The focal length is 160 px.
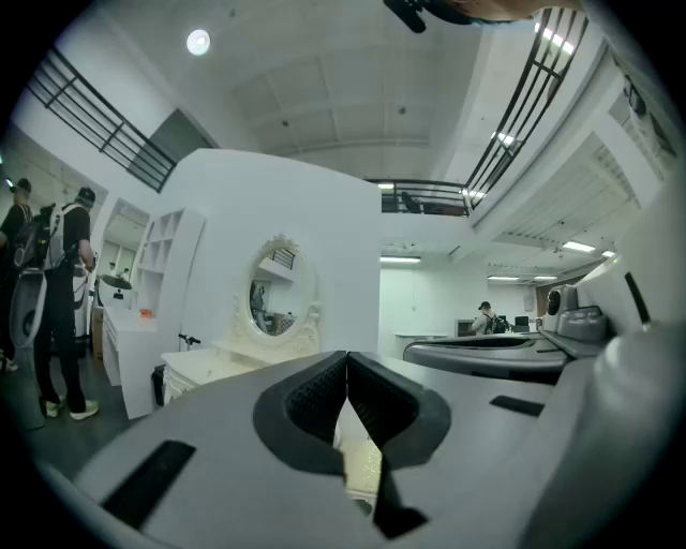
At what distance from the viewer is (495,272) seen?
11.802 ft

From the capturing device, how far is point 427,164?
3950 mm

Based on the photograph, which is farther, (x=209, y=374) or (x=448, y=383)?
(x=209, y=374)

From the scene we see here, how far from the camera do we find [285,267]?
1016 mm

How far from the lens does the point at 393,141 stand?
3560mm

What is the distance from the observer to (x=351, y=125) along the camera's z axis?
3299mm

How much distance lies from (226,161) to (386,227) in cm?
270.3

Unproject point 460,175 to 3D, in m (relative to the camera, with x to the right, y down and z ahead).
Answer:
(2.863, -2.579, 3.215)

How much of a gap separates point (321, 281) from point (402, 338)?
8.906ft

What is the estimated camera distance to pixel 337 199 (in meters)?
1.074

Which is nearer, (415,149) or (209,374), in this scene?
(209,374)

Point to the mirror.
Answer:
[280,294]

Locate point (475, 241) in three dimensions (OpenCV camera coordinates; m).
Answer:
(2.515, -0.686, 2.664)

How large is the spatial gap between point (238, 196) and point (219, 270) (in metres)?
0.712

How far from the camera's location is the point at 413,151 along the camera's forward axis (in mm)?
3738

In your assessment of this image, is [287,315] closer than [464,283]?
Yes

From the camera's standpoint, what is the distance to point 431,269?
3840 millimetres

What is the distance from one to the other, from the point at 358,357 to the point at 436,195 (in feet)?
12.907
